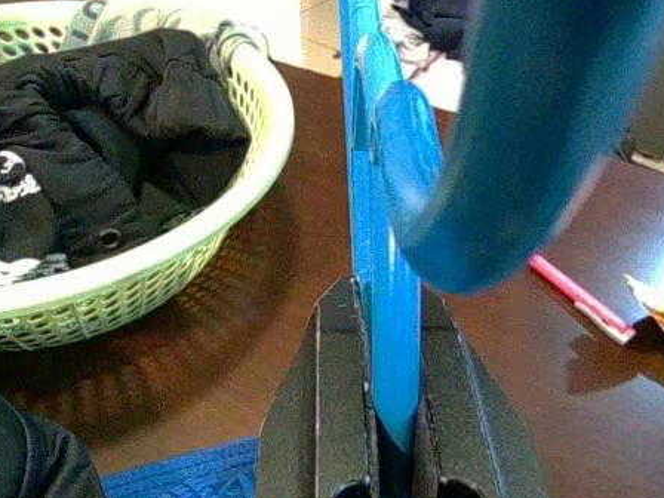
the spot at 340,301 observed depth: 4 in
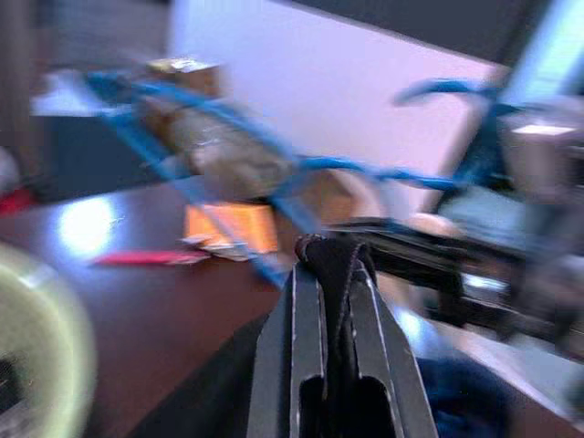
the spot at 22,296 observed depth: 11 in
